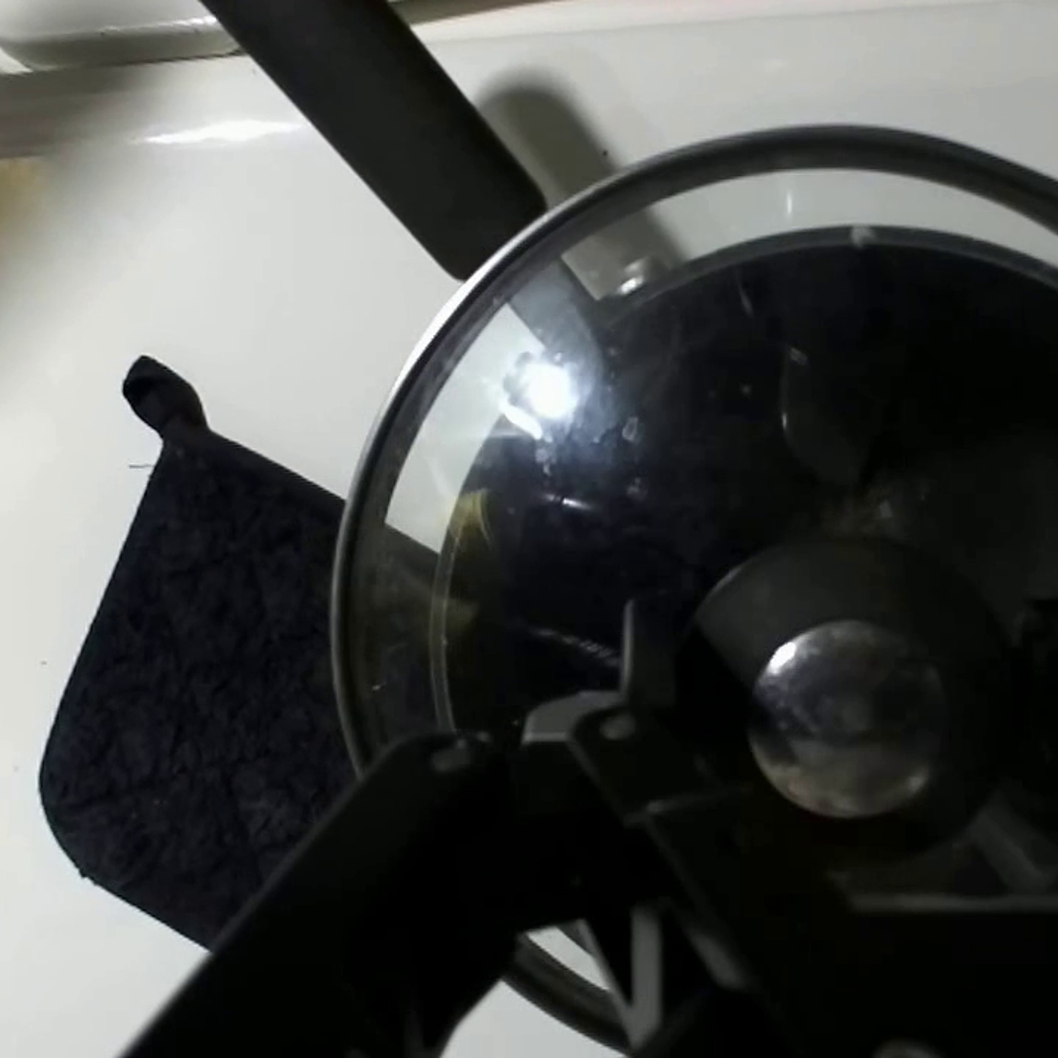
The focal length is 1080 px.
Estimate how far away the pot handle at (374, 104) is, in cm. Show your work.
Physical size ≈ 2.6 cm
Endpoints: (331, 144), (430, 54)
Size in the image = √((430 − 331)² + (144 − 54)²) = 134 px
Depth = focal length × physical size / size in the image = 1080 × 2.6 / 134 = 21.0 cm
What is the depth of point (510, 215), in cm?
22.0
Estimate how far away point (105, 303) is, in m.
0.341
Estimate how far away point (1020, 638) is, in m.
0.164
